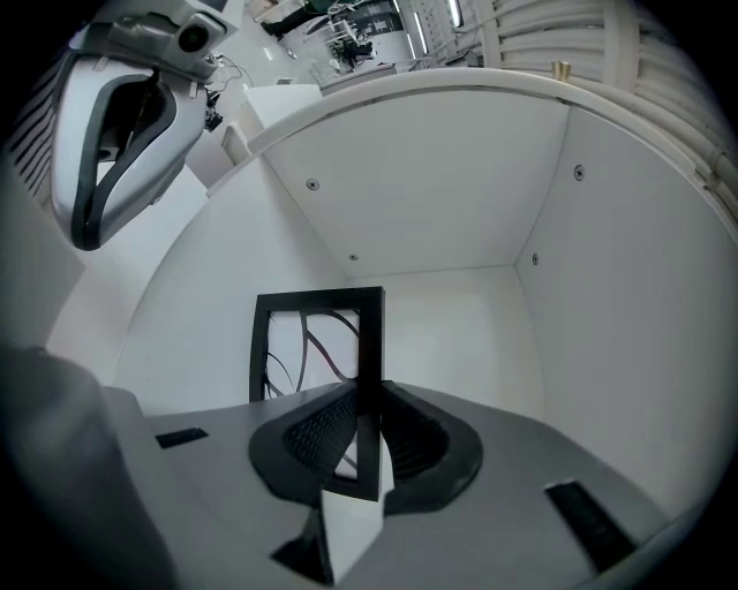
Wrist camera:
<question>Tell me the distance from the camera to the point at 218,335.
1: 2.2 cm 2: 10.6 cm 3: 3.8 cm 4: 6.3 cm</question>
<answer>2</answer>
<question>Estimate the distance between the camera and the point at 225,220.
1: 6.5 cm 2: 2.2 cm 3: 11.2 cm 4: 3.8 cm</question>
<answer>3</answer>
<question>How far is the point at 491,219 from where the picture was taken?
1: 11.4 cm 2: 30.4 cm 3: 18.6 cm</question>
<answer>3</answer>
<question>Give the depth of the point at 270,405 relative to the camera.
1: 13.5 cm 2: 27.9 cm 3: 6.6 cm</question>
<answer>3</answer>
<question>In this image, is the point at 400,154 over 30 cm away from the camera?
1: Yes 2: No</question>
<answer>2</answer>
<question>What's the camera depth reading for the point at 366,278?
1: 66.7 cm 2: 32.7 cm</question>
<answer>2</answer>
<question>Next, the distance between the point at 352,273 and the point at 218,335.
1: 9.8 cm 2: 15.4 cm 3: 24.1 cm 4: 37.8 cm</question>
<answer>3</answer>
